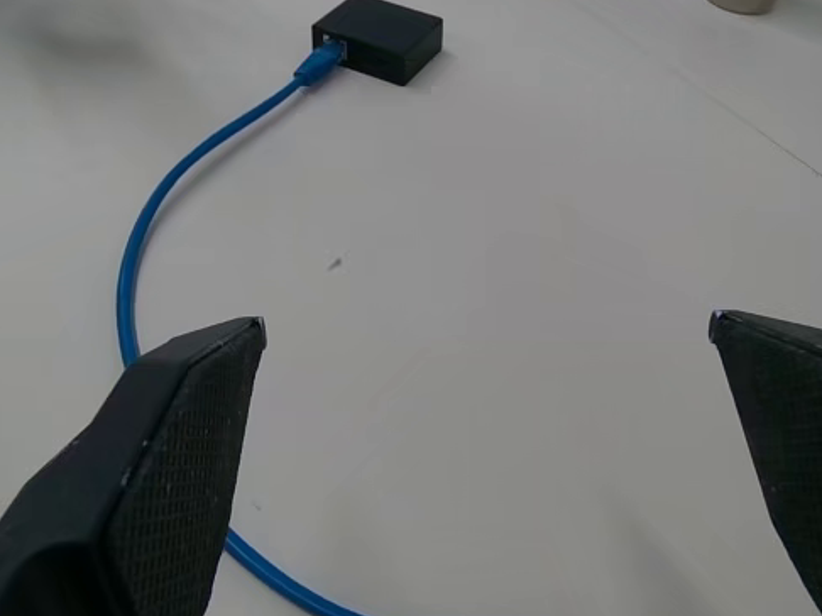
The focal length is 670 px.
<question>How wide does the small black box measure? Tell me briefly.</question>
<answer>Probably around 59 mm.</answer>
